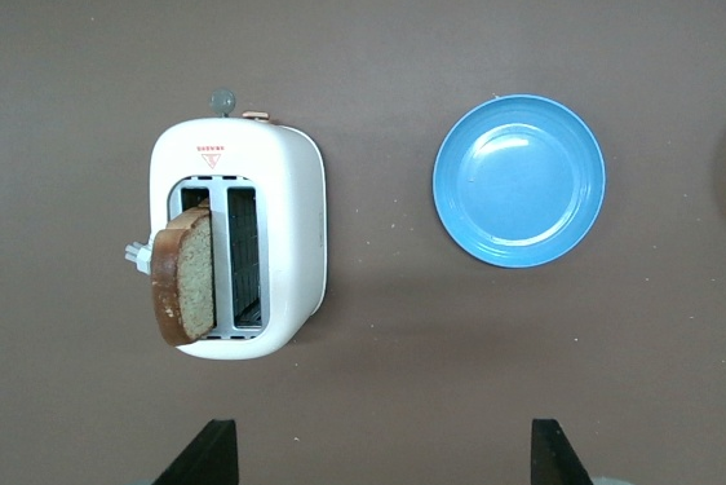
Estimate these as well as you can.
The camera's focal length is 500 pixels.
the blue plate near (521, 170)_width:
20 centimeters
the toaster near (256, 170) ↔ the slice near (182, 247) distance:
9 centimeters
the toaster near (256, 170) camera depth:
44 centimeters
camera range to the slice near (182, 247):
39 centimeters
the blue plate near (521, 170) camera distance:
59 centimeters
